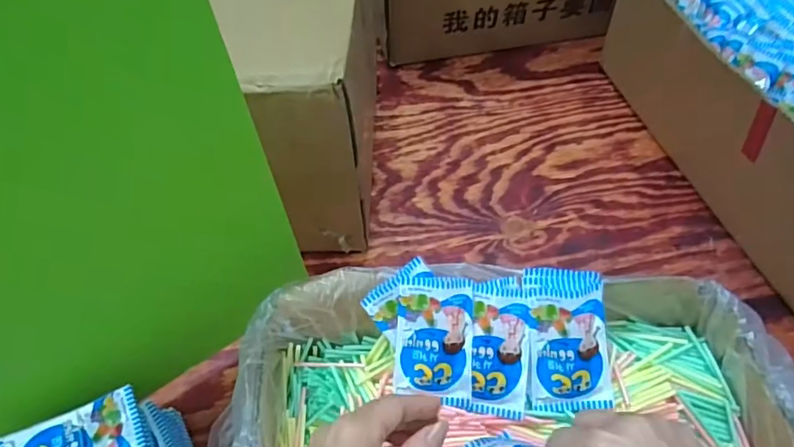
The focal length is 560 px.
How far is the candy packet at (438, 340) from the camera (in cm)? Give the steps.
Edges: (450, 277), (446, 404)
True size ≈ 10.5 cm
Size in pixels = √((450 − 446)² + (404 − 277)²) = 127 px
Depth = focal length × true size / size in pixels = 560 × 10.5 / 127 = 46.3 cm
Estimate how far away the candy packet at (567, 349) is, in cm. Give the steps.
Edges: (562, 268), (572, 412)
True size ≈ 11.8 cm
Size in pixels = √((572 − 562)² + (412 − 268)²) = 144 px
Depth = focal length × true size / size in pixels = 560 × 11.8 / 144 = 45.9 cm
